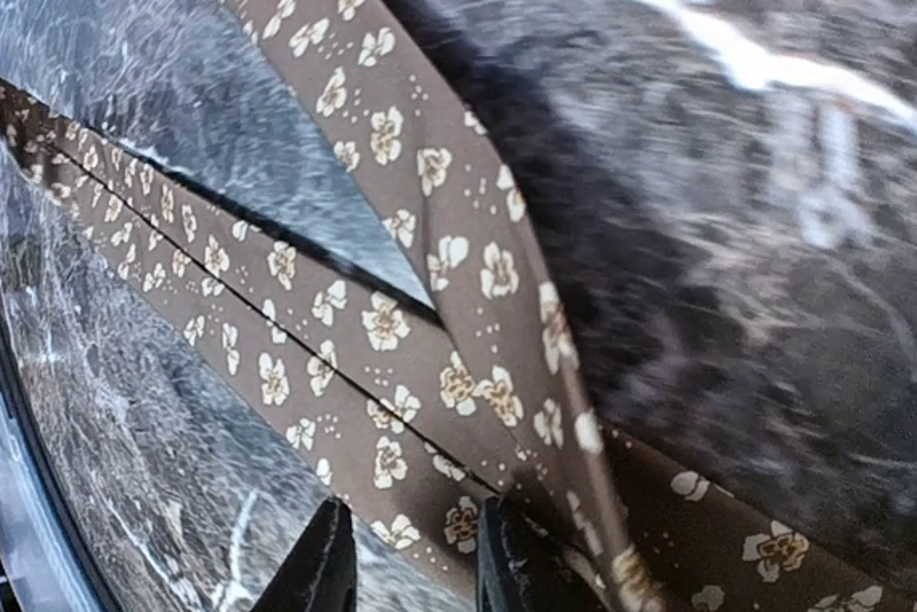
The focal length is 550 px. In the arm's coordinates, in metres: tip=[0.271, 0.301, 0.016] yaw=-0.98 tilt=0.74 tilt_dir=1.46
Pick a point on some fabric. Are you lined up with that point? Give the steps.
Fabric: at (424, 412)
Where the gripper would land if lowered vertically: (444, 504)
Offset right in the picture ≈ -0.004 m
Offset up in the picture ≈ 0.019 m
Picture right, in the arm's axes = (cos(yaw), sin(yaw)) = (cos(-0.98), sin(-0.98)) = (0.557, -0.830)
Picture up, in the arm's axes = (-sin(yaw), cos(yaw)) = (0.830, 0.557)
Move = offset right × picture right + offset up × picture up = -0.004 × (0.557, -0.830) + 0.019 × (0.830, 0.557) = (0.014, 0.014) m
Target = tip + move = (0.271, 0.301) + (0.014, 0.014) = (0.285, 0.315) m
Length of the move = √(0.014² + 0.014²) = 0.01980 m
Lined up (within 0.02 m)? 0.01980 < 0.02, so yes
